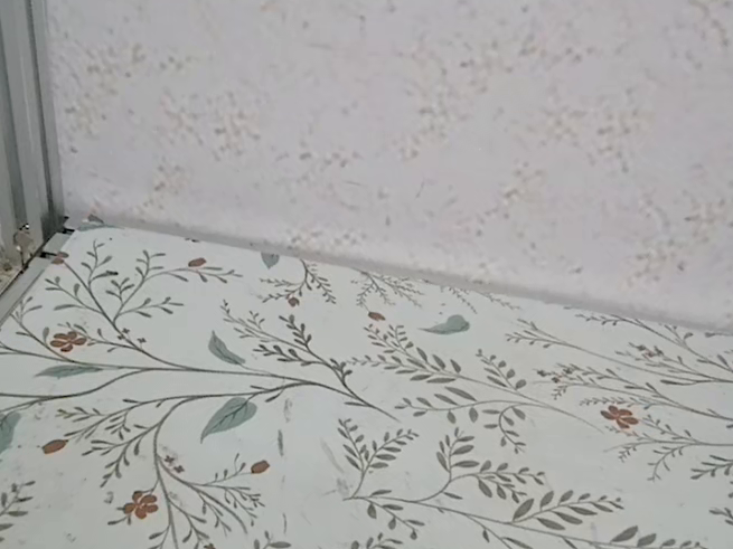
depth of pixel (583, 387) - 0.355 metres
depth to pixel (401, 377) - 0.343 metres
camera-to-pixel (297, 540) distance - 0.257 metres
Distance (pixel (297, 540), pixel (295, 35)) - 0.256 metres
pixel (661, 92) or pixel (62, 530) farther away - Pixel (661, 92)
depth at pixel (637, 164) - 0.426 metres
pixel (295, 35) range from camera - 0.414 metres
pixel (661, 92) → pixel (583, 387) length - 0.148 metres
